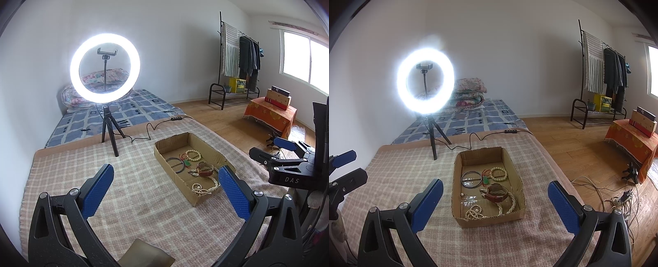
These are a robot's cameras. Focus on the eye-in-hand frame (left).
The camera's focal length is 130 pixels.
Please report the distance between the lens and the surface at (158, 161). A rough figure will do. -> 455 mm
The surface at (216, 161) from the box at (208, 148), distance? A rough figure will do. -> 61 mm
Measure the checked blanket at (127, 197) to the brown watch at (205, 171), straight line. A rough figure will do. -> 248 mm
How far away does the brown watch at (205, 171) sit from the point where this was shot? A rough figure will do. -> 369 mm
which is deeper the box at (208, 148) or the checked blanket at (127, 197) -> The box
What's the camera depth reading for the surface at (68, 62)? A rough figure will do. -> 1049 mm
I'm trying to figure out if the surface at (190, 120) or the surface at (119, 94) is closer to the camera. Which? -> The surface at (119, 94)
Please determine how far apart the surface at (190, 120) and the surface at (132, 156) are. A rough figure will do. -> 421 mm
